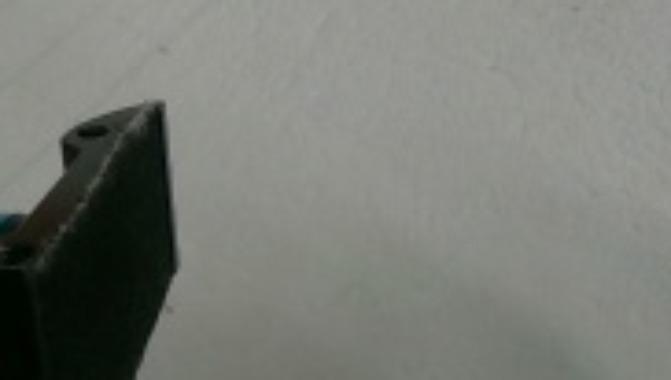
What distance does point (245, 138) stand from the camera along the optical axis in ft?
0.515

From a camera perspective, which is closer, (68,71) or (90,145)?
(90,145)

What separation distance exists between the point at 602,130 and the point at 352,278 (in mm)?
56

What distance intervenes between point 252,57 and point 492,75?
0.050 m

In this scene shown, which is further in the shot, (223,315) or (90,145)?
(223,315)

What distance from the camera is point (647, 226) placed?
5.55 inches

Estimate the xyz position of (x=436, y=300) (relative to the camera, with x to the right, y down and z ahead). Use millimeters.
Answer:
(17, 18, 137)

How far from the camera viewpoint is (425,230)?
0.144m

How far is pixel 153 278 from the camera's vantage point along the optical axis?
0.097 meters

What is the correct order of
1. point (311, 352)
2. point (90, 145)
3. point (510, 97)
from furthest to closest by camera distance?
point (510, 97), point (311, 352), point (90, 145)

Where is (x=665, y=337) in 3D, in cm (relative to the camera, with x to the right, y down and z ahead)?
(5.3, 2.4, 13.1)

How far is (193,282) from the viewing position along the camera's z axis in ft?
0.465

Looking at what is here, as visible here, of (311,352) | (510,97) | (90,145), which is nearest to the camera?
(90,145)

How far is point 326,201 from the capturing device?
0.148 meters

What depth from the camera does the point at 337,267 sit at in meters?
0.141

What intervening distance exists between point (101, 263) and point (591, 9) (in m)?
0.126

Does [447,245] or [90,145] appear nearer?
[90,145]

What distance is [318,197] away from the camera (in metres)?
0.149

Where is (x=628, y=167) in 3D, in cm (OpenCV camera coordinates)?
(5.4, -0.4, 14.7)

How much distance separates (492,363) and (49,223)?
0.264 feet

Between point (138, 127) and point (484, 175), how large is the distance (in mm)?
75

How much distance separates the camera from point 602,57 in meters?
0.161
